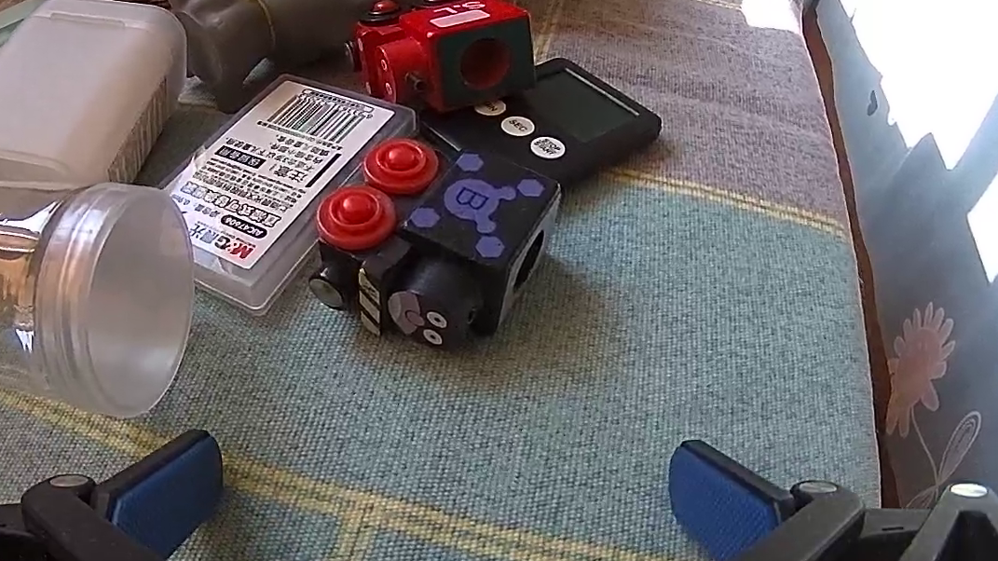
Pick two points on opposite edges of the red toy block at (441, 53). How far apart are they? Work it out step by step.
Actual span ≈ 6.0 cm
Endpoints: (355, 66), (532, 41)
Apparent span = sqrt((532 - 355)^2 + (66 - 41)^2) = 179 px
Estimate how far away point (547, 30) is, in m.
0.282
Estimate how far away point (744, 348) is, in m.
0.178
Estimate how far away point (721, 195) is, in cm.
21.7
